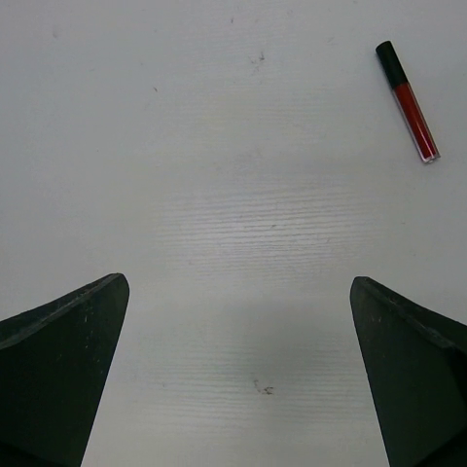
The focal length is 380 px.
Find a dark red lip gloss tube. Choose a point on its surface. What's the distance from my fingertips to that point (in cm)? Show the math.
Where the fingertips would meet: pixel (239, 283), depth ≈ 14.9 cm
Dark red lip gloss tube: pixel (403, 91), depth ≈ 29.8 cm
Forward = object depth - fingertip depth = 29.8 - 14.9 = 14.9 cm
Right of the fingertips ≈ 12.4 cm
Down from the fingertips ≈ -13.4 cm
Straight-line distance = sqrt(forward^2 + right^2 + down^2) = sqrt(14.9^2 + 12.4^2 + (-13.4)^2) = 23.6 cm
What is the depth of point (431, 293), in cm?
29.1
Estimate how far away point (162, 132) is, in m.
0.323
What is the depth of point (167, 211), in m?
0.316
